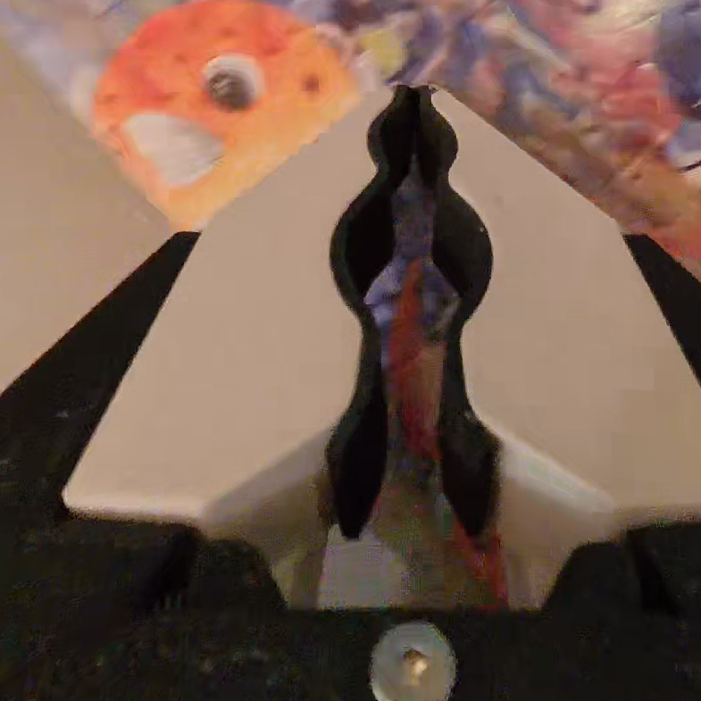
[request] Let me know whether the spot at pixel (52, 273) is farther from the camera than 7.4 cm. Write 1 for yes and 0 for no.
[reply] 1
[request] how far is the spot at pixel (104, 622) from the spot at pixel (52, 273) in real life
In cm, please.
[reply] 9.7 cm
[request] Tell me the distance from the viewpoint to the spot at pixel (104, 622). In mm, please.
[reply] 66 mm
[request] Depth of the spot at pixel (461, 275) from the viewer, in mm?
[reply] 106 mm
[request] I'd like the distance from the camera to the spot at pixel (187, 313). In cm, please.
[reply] 8.9 cm
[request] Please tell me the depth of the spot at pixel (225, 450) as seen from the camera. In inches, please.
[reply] 3.0 in
